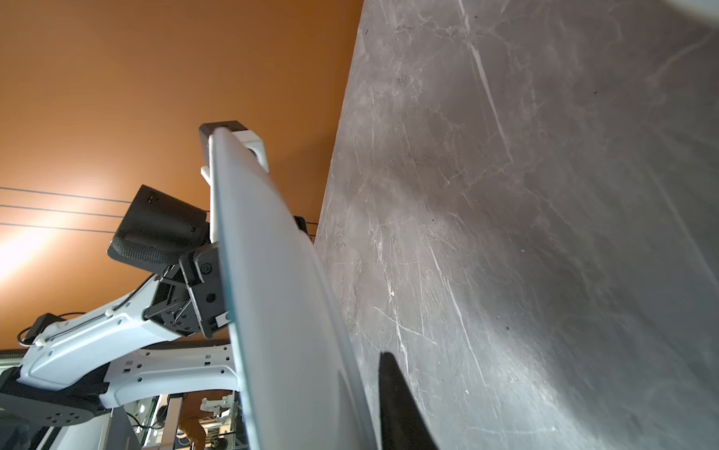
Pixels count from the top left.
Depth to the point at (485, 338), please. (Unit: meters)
About 0.222 meters from the camera.
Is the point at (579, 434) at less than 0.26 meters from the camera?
Yes
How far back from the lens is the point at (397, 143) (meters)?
0.380 meters, roughly.
